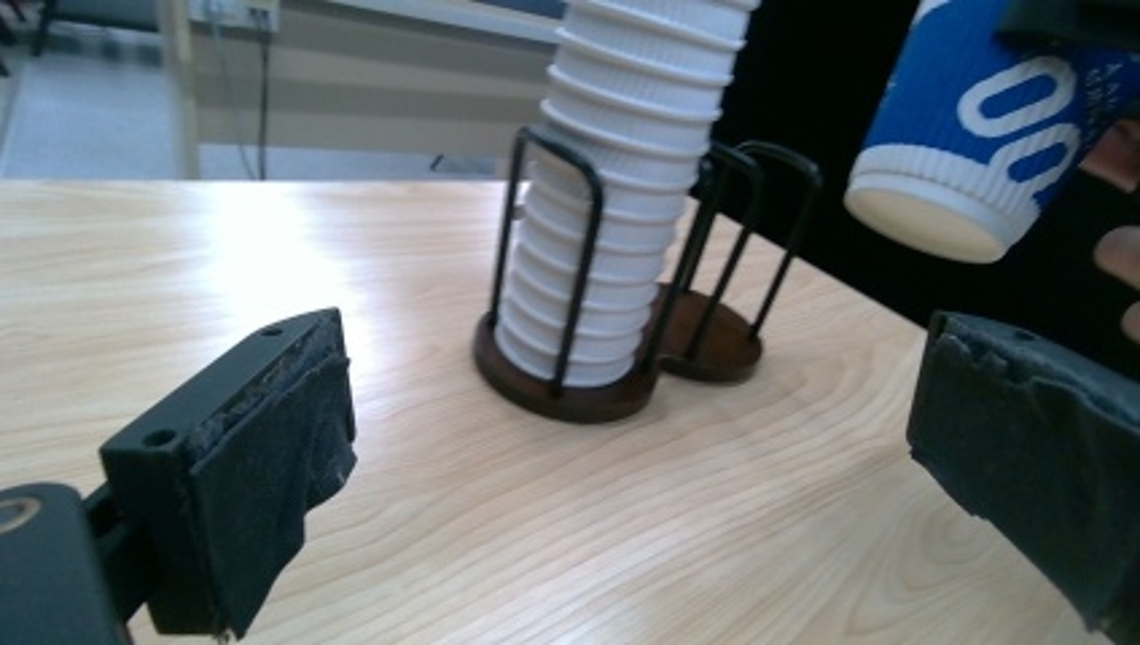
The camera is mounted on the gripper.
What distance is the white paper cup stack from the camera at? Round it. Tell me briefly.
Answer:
Looks like 0.23 m.
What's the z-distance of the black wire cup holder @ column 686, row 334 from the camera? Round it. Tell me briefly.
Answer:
0.38 m or so.
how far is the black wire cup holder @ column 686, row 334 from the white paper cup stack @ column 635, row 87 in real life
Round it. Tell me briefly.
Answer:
0.19 m
